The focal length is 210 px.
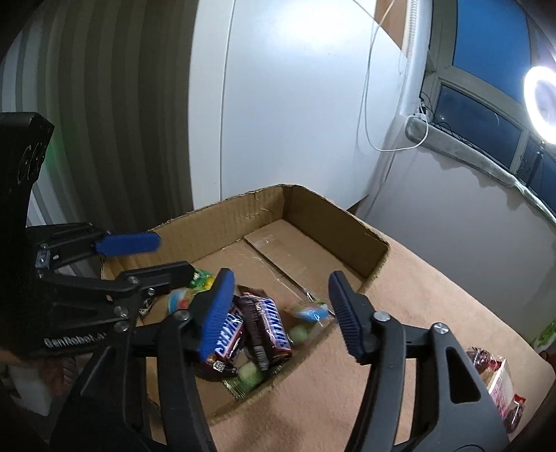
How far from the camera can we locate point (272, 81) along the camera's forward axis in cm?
20.7

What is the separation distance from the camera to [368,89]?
363 millimetres

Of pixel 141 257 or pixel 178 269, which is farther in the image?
pixel 141 257

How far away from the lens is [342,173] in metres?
0.476

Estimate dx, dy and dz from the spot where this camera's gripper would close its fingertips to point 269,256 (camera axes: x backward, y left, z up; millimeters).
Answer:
(-127, 13, -8)

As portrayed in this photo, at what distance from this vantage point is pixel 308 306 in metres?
0.188

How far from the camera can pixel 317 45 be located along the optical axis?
8.44 inches

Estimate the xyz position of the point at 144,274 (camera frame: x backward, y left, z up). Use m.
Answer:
(-0.104, 0.078, -0.032)

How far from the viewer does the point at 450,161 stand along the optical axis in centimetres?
48.5

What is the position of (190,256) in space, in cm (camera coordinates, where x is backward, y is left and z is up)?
(-22.7, 10.1, -4.1)

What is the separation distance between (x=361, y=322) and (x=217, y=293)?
0.066 meters

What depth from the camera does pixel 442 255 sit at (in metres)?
0.582

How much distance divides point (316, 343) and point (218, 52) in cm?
24.1

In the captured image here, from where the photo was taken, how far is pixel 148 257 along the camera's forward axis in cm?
18.7

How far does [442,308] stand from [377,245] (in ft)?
0.492

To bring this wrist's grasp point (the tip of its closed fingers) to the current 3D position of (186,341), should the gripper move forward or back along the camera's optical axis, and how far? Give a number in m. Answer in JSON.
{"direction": "back", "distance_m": 0.065}

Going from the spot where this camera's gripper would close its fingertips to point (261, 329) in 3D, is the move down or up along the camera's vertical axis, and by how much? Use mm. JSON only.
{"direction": "down", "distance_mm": 49}

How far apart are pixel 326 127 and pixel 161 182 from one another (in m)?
0.282

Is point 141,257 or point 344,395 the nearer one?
point 344,395

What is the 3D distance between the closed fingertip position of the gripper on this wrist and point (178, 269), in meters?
0.066

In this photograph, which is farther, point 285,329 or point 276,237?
point 276,237

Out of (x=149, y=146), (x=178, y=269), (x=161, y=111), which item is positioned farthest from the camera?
(x=149, y=146)

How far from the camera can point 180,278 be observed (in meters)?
0.128

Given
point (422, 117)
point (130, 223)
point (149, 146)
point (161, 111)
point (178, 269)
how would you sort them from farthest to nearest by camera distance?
point (422, 117)
point (130, 223)
point (149, 146)
point (161, 111)
point (178, 269)

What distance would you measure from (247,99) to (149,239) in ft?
0.552

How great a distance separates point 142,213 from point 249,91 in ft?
0.827

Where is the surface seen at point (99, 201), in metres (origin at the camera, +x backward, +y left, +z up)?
(-0.233, 0.264, 0.027)
